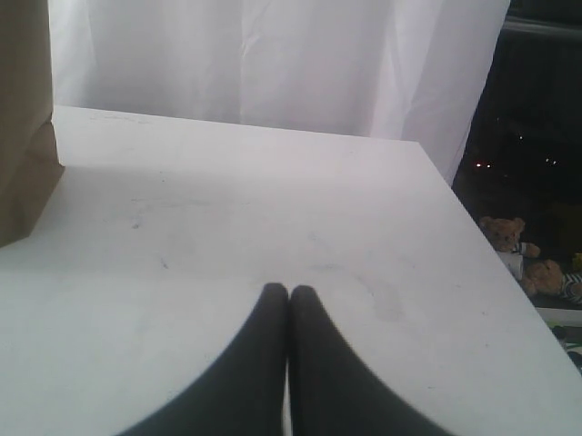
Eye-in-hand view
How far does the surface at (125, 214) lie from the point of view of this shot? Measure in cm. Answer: approximately 47.2cm
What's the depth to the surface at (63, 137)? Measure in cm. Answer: approximately 62.8cm
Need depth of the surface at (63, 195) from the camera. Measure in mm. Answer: approximately 492mm
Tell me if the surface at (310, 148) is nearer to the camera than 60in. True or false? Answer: true
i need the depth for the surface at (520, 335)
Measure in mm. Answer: approximately 369mm
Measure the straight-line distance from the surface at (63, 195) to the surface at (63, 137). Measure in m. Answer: approximately 0.172m
